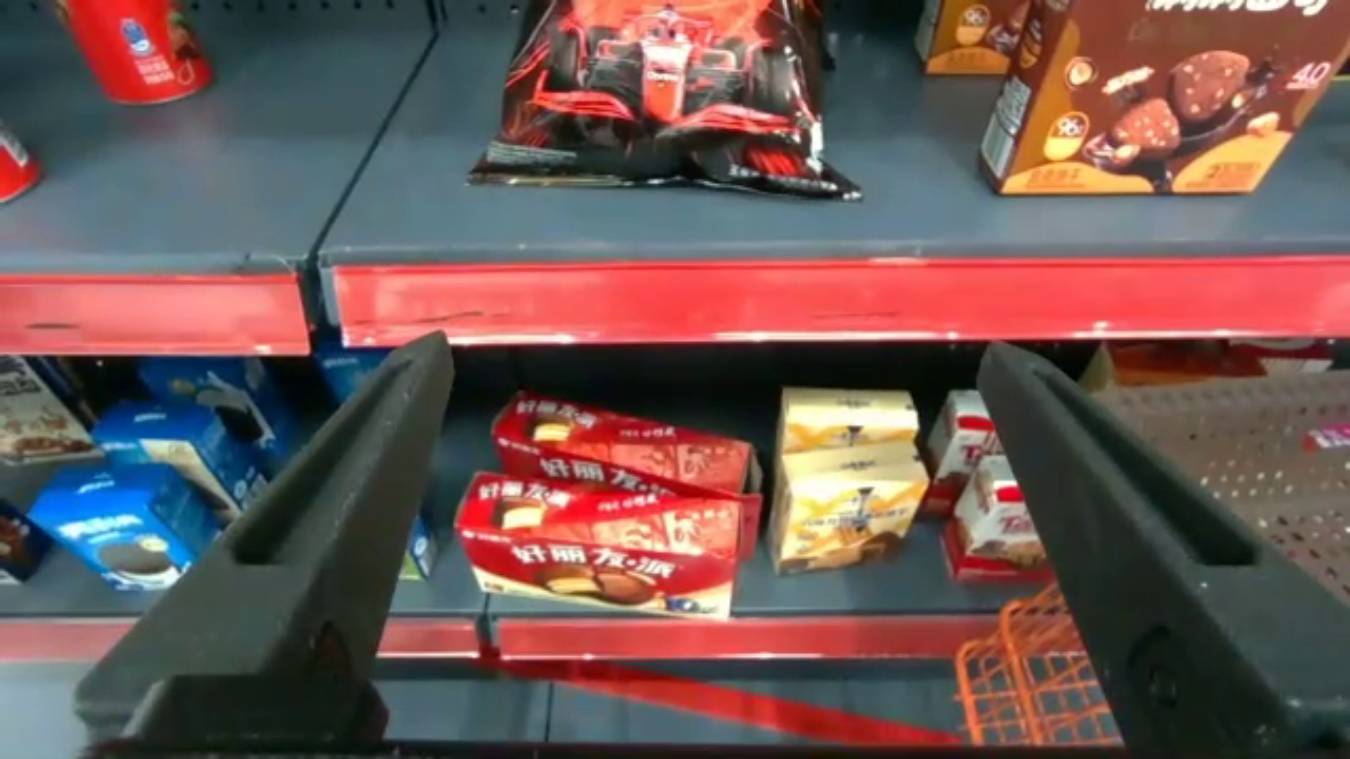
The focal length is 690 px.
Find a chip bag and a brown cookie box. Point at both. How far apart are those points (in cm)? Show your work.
Chip bag: pixel (663, 87), depth ≈ 34.1 cm
Brown cookie box: pixel (1161, 93), depth ≈ 35.2 cm
Difference in the image plane ≈ 25.7 cm
Depth difference = 35.2 − 34.1 = 1.1 cm
Straight-line distance = √(difference in the image plane² + depth difference²) = √(25.7² + 1.1²) = 25.7 cm
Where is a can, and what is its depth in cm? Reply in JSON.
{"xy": [133, 34], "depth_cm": 41.8}
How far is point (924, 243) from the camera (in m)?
0.37
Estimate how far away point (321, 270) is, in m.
0.34
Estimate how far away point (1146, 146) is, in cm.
37.2
